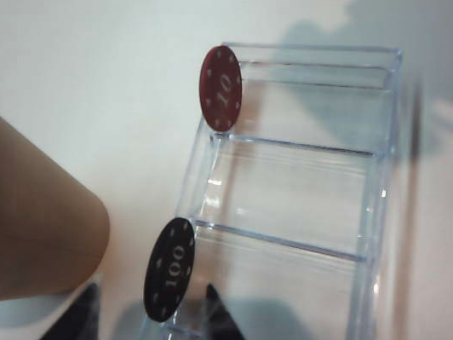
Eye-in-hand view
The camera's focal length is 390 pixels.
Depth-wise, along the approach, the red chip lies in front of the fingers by four inches.
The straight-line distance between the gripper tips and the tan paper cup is two inches.
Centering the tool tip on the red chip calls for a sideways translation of one inch to the right.
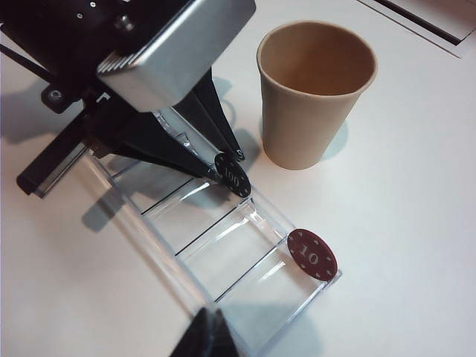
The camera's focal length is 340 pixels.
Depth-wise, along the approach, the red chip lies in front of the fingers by four inches.
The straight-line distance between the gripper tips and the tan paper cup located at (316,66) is eight inches.
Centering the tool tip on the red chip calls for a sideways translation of two inches to the right.
